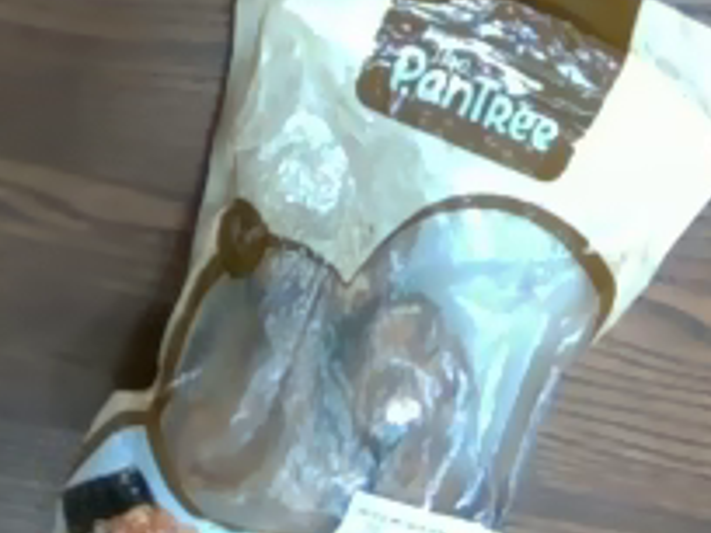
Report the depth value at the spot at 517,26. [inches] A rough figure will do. 13 in, roughly.
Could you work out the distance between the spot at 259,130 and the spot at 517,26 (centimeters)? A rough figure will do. The distance is about 8 cm.
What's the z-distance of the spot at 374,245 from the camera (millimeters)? Close to 329 mm.
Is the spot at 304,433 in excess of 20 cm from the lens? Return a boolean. True
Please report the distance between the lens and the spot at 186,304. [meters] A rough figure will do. That's 0.33 m.
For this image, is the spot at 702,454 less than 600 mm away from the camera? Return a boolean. True
